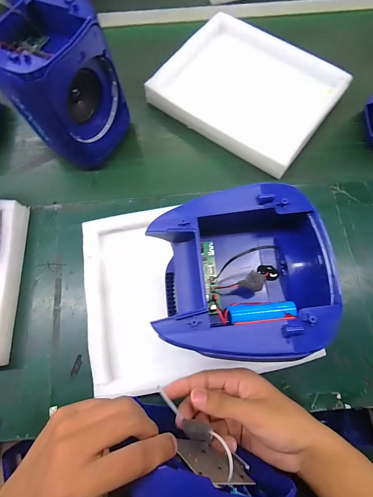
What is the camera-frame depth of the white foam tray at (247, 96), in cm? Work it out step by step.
Opposite edges: (175, 52), (314, 133)
Actual size across the view ~ 36.6 cm
Size in pixels = sqrt((314 - 175)**2 + (133 - 52)**2) = 161 px
Focal length ~ 260 px
Distance from the camera = focal length * actual size / size in pixels = 260 * 36.6 / 161 = 59.1 cm
